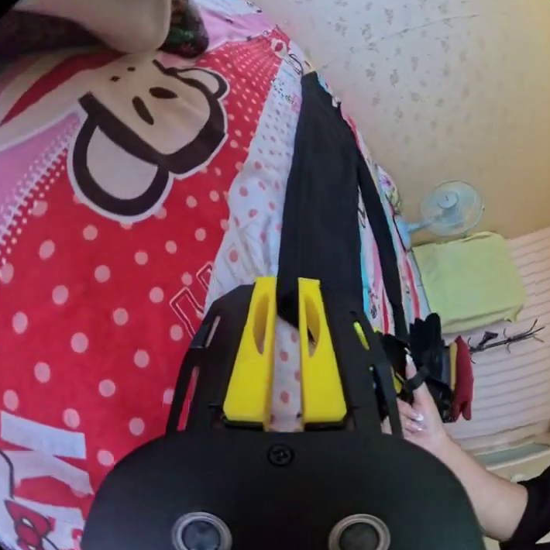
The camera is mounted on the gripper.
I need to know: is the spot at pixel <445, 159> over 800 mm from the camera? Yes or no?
Yes.

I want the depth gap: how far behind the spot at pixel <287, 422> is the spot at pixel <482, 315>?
1506 mm farther.

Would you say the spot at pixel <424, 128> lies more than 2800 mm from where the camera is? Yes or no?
No.

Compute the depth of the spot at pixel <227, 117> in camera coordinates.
Maybe 229 mm.

